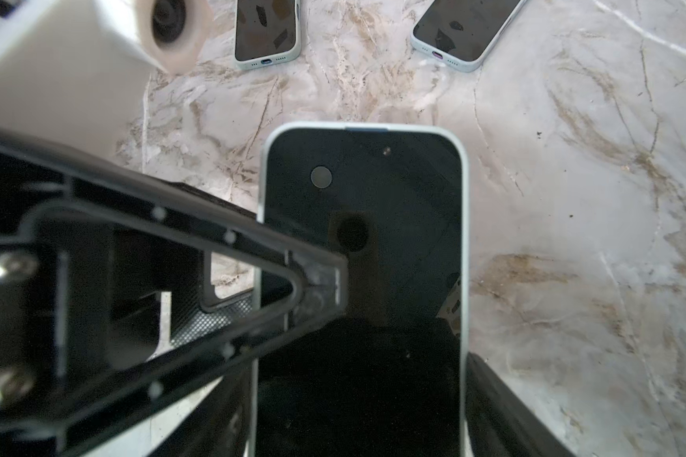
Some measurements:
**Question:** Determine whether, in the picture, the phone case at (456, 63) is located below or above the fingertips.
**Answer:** above

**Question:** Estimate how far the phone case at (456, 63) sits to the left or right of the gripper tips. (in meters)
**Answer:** 0.09 meters to the right

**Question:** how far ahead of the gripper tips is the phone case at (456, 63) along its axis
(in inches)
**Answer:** 8 inches

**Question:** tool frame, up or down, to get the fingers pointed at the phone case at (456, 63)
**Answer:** up

